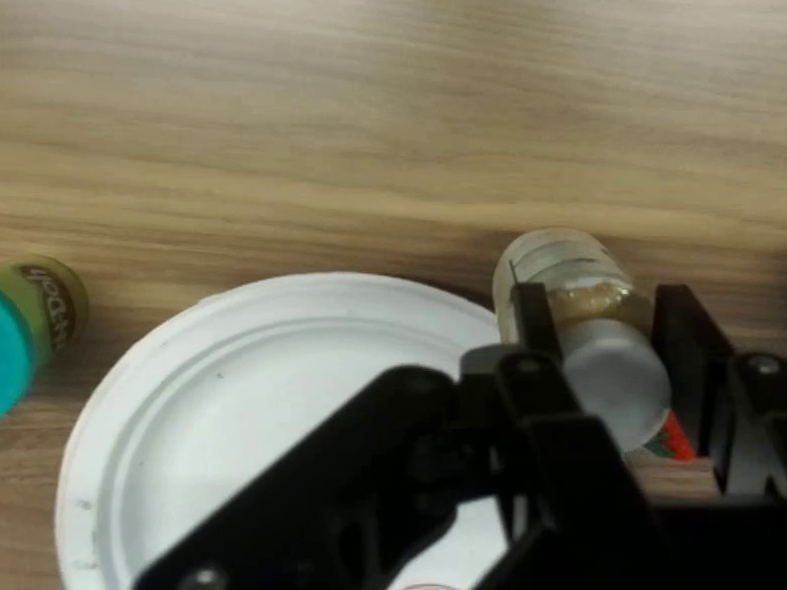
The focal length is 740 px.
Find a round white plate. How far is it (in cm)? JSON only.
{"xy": [232, 380], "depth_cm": 28.4}
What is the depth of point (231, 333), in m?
0.263
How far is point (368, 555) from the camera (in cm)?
10.3
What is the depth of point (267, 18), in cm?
26.1
